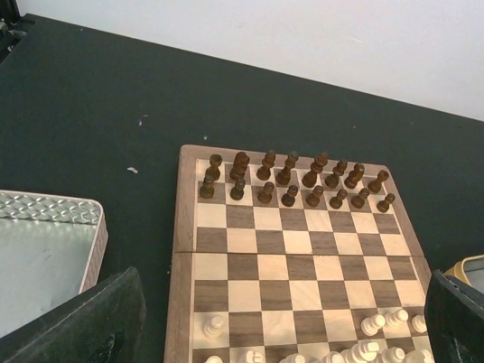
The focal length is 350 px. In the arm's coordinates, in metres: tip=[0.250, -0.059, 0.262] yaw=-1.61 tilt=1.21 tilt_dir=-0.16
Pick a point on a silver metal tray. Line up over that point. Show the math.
Silver metal tray: pixel (51, 238)
Where the gripper would land: below the picture
Offset right in the picture ≈ -0.157 m
Offset up in the picture ≈ 0.136 m
Picture right, in the arm's axes = (cos(yaw), sin(yaw)) = (cos(-1.61), sin(-1.61)) = (-0.039, -0.999)
Picture up, in the arm's axes = (-sin(yaw), cos(yaw)) = (0.999, -0.039)
Move = offset right · picture right + offset up · picture up = -0.157 · (-0.039, -0.999) + 0.136 · (0.999, -0.039) = (0.142, 0.152) m
New position = tip + move = (0.250, -0.059) + (0.142, 0.152) = (0.392, 0.093) m
Length of the move = √(0.142² + 0.152²) = 0.208 m
Lined up before moving (within 0.02 m)? 0.208 ≥ 0.02, so no
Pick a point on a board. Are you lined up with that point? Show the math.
Board: pixel (293, 276)
Where the gripper would land: below the picture
Offset right in the picture ≈ 0.077 m
Offset up in the picture ≈ 0.123 m
Picture right, in the arm's axes = (cos(yaw), sin(yaw)) = (cos(-1.61), sin(-1.61)) = (-0.039, -0.999)
Picture up, in the arm's axes = (-sin(yaw), cos(yaw)) = (0.999, -0.039)
Move = offset right · picture right + offset up · picture up = 0.077 · (-0.039, -0.999) + 0.123 · (0.999, -0.039) = (0.120, -0.082) m
New position = tip + move = (0.250, -0.059) + (0.120, -0.082) = (0.370, -0.141) m
Length of the move = √(0.120² + (-0.082)²) = 0.145 m
Lined up (within 0.02 m)? 0.145 ≥ 0.02, so no
